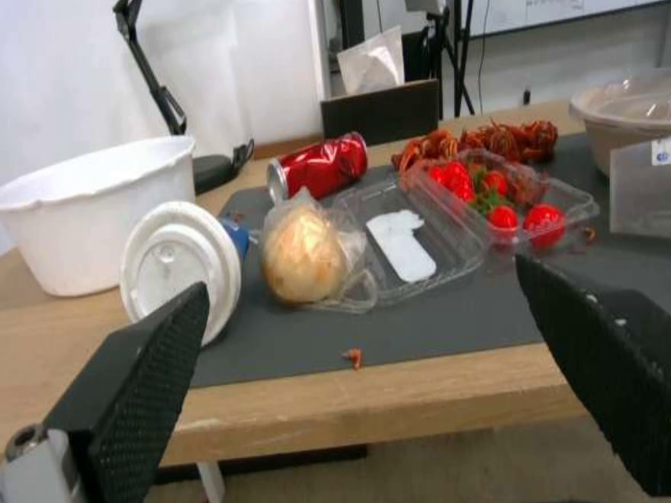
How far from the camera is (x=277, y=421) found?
0.231 m

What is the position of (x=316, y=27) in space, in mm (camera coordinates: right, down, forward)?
(-38, -334, 737)

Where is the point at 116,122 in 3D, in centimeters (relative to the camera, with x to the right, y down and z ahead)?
(-49.4, -21.8, 81.9)

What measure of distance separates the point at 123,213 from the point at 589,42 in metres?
3.193

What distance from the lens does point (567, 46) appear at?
8.612 feet

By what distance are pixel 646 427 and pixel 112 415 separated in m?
0.103

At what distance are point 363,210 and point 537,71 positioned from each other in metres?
2.783

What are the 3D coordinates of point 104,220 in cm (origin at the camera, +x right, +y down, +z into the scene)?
(-23.9, -2.4, 37.7)

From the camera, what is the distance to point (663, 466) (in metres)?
0.071

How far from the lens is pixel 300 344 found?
0.937ft

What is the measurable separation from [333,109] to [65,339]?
0.513 m

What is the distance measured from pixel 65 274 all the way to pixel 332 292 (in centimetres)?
29.7

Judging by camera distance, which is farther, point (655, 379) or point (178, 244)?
point (178, 244)

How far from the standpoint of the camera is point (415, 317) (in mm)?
288

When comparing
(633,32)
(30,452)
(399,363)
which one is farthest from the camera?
(633,32)

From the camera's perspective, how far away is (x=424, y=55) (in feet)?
7.416

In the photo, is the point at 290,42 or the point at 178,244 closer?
the point at 178,244

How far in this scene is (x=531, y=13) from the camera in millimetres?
2358

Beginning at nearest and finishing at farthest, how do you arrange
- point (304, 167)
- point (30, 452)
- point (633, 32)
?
point (30, 452) → point (304, 167) → point (633, 32)

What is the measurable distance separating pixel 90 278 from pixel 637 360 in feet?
1.507

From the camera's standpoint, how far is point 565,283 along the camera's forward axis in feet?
0.320

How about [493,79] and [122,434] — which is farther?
[493,79]

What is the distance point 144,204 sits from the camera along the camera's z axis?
39.8cm
